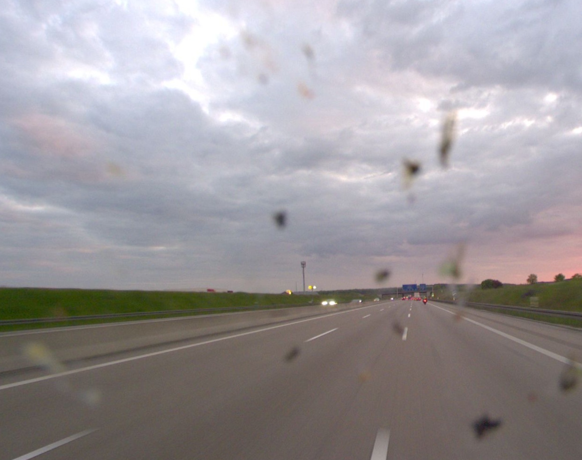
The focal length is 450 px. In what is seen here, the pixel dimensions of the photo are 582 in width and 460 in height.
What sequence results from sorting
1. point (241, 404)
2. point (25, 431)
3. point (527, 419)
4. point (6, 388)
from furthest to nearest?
1. point (6, 388)
2. point (241, 404)
3. point (25, 431)
4. point (527, 419)

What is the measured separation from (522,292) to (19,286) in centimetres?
4571

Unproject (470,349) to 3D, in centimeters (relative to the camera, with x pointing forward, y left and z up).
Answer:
(1133, -486, -314)

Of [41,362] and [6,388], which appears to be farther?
[41,362]

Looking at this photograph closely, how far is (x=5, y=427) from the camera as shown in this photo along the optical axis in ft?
20.4

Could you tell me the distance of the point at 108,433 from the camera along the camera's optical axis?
5596 millimetres

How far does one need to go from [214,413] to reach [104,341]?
9.19 m

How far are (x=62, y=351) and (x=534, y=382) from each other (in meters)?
11.4

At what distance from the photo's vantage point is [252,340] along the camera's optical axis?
16.6 m

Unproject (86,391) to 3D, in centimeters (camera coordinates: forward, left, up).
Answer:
(837, 329, -271)

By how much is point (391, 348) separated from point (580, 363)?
5478mm

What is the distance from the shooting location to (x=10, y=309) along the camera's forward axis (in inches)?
1621

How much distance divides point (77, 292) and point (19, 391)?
46219mm

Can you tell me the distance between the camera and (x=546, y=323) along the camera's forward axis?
64.4 ft

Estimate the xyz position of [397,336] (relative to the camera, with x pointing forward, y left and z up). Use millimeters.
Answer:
(16218, -3985, -3854)

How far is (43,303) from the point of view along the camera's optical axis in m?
45.3

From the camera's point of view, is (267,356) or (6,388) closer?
(6,388)

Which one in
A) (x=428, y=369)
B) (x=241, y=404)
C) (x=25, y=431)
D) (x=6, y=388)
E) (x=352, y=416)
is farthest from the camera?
(x=6, y=388)

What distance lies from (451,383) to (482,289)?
70.2 metres

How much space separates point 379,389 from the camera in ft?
22.6

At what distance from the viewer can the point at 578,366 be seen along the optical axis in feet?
25.7

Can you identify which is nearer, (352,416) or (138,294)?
(352,416)

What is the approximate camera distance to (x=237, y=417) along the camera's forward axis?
19.2 feet
